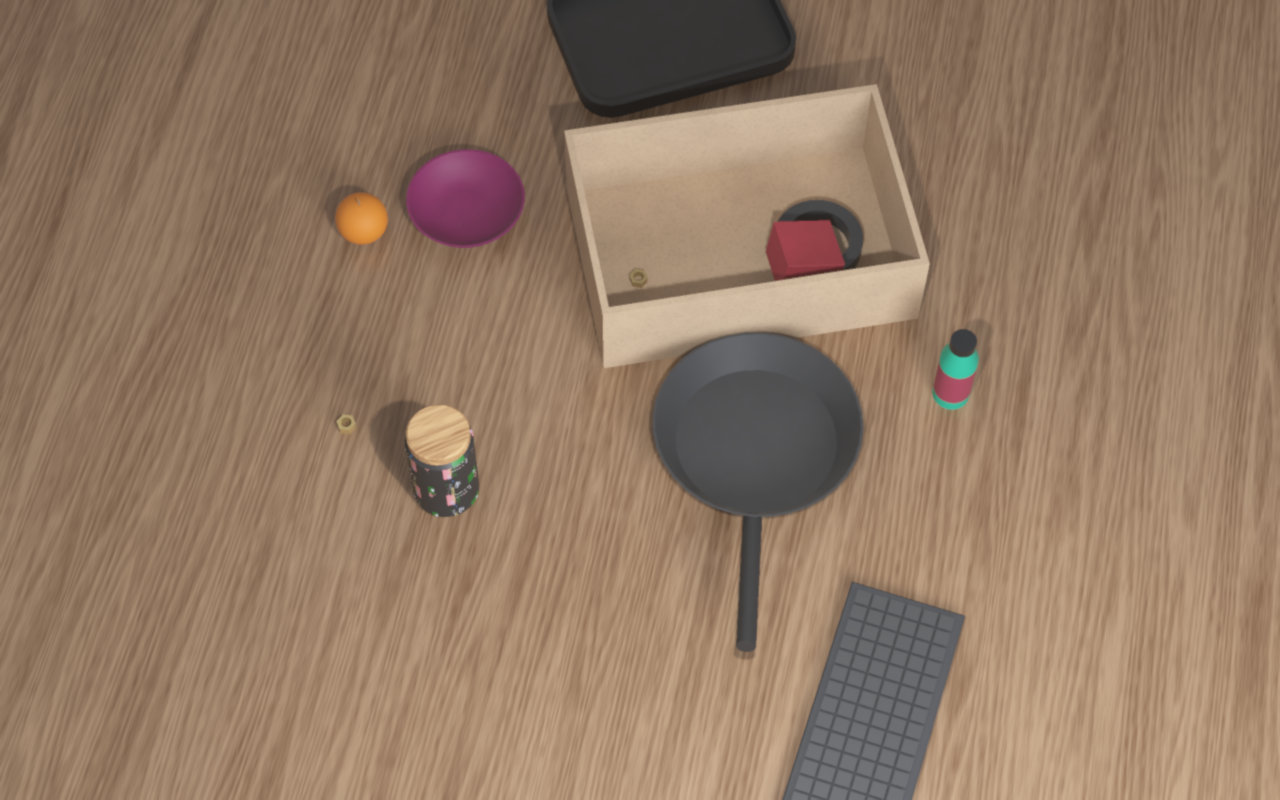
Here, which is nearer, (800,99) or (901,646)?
(901,646)

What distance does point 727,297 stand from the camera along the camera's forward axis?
2.598 metres

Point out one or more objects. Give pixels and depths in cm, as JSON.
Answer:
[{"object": "jar", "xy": [442, 460], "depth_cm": 247.0}, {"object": "bowl", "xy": [465, 198], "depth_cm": 279.8}]

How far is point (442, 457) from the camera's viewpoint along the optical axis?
2.469 metres

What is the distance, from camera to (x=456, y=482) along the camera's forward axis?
8.258 ft

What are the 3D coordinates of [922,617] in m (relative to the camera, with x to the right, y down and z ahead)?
(0.310, 0.239, 2.511)

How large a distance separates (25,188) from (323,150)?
0.367 meters

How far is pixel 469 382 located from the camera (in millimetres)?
2675

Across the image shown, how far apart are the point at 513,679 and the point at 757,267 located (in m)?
0.601

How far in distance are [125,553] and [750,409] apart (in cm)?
72.9

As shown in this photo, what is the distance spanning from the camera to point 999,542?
2575 millimetres

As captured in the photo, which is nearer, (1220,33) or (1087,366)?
(1087,366)

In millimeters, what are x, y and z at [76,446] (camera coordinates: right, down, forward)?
(-649, 54, 2631)

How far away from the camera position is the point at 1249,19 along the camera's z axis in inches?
115.93

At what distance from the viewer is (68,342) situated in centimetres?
269.9

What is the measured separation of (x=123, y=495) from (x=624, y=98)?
798 millimetres

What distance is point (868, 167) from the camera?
2.823 metres

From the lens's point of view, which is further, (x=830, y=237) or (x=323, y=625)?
(x=830, y=237)
